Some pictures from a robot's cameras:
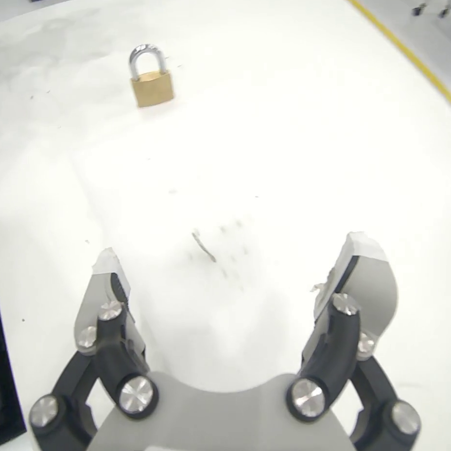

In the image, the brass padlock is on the left.
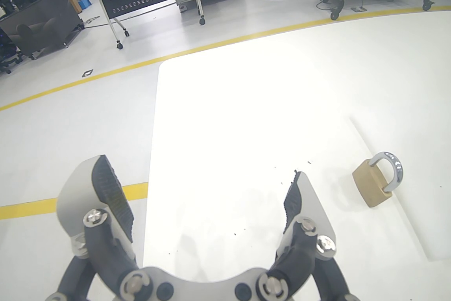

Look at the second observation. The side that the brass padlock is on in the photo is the right.
